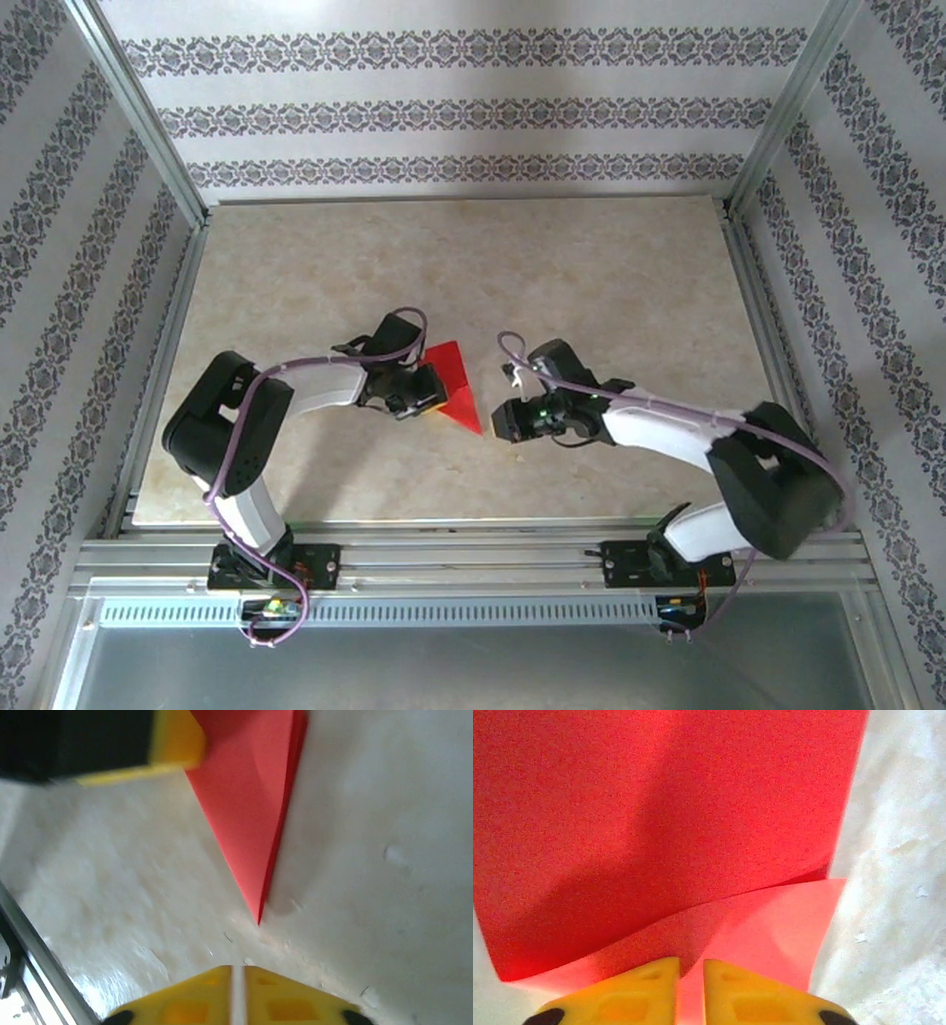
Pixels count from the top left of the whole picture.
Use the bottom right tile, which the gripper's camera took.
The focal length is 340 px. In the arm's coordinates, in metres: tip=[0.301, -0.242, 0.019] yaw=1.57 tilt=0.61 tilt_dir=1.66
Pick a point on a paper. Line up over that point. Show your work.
Paper: at (651, 797)
Going straight down, the gripper lands at: (684, 967)
Offset right in the picture ~ -0.009 m
Offset up in the picture ~ 0.050 m
Picture right, in the arm's axes = (cos(yaw), sin(yaw)) = (cos(1.57), sin(1.57)) = (0.001, 1.000)
Picture up, in the arm's axes = (-sin(yaw), cos(yaw)) = (-1.000, 0.001)
Move = offset right * picture right + offset up * picture up = -0.009 * (0.001, 1.000) + 0.050 * (-1.000, 0.001) = (-0.050, -0.009) m
New position = tip + move = (0.301, -0.242) + (-0.050, -0.009) = (0.251, -0.251) m
Length of the move = sqrt((-0.050)**2 + (-0.009)**2) = 0.051 m
Already lined up (within 0.02 m)? 0.051 >= 0.02, so no
